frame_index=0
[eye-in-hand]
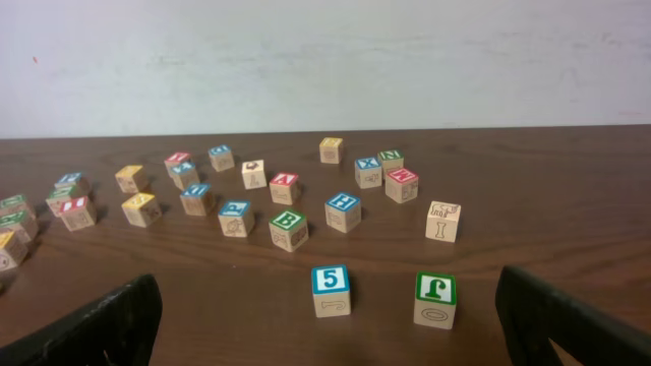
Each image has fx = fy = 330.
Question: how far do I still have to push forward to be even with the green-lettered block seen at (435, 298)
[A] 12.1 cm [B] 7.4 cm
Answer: A

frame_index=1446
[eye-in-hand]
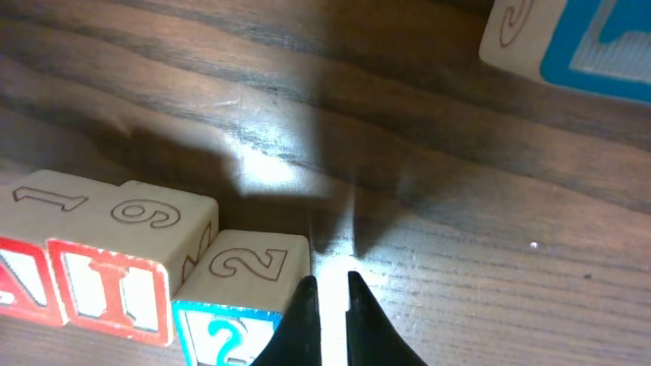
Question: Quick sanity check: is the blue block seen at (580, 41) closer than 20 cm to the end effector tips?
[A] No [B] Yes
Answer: B

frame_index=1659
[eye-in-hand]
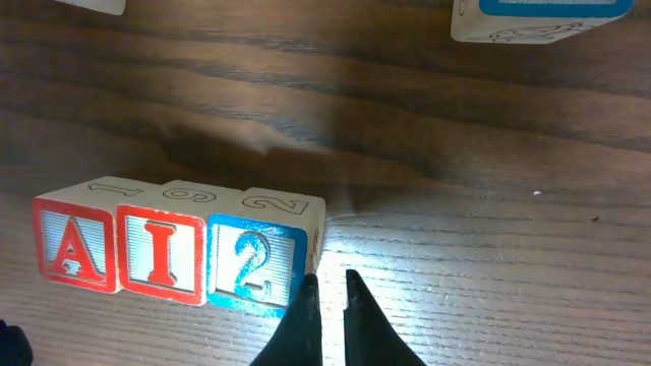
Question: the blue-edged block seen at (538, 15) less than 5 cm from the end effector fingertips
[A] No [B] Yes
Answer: A

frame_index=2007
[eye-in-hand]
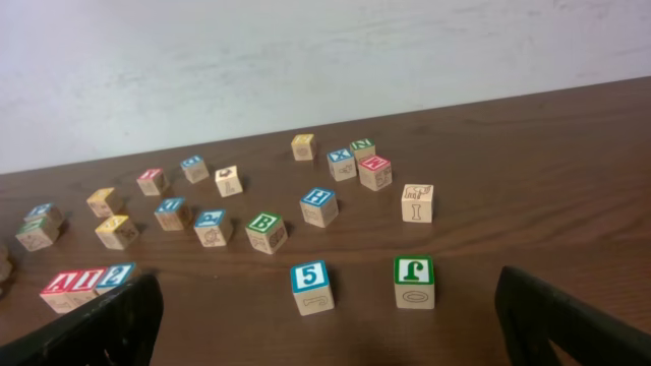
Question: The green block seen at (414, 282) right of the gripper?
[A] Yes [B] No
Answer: A

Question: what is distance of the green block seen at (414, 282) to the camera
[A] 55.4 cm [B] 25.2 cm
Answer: B

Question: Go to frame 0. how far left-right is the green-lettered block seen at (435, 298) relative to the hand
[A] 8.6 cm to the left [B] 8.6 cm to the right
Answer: B

